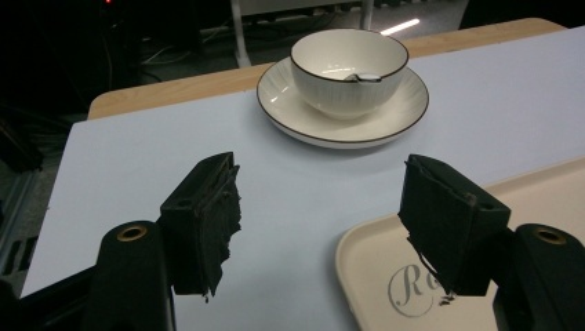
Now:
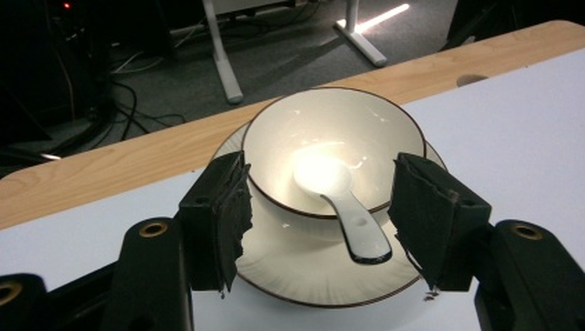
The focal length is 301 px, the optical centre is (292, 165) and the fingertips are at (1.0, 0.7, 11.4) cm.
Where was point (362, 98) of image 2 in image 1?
[371, 36]
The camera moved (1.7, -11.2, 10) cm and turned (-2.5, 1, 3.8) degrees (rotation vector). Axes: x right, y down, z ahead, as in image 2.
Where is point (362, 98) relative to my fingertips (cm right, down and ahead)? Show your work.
Same point in image 1: (371, 36)
Lens distortion: small
Corrected for the turn = (371, 36) rotated by (2.5, -1, -3.8) degrees = (358, 16)
Shift in y = 16 - 98 = -82 px
Pixels from centre = 16 - 165 = -149 px
Depth = (focal length × move down - pixels from centre × move ahead) / shift = (301 × (-11.2) - (-149) × 10) / (-82) = (-3371.2 - (-1490)) / (-82) = -1881.2 / (-82) = 22.9 cm
Right of the camera = (x - centre x) × depth / focal length = (362 - 292) × 22.9 / 301 = 5.3 cm
Down from the camera = (y - centre y) × depth / focal length = (98 - 165) × 22.9 / 301 = -5.1 cm
Offset = (right, down, depth) - fingertips = (5.3, -5.1, 22.9) - (1.0, 0.7, 11.4) = (4.3, -5.8, 11.5) cm
If I closed now, would that point be between the fingertips? no
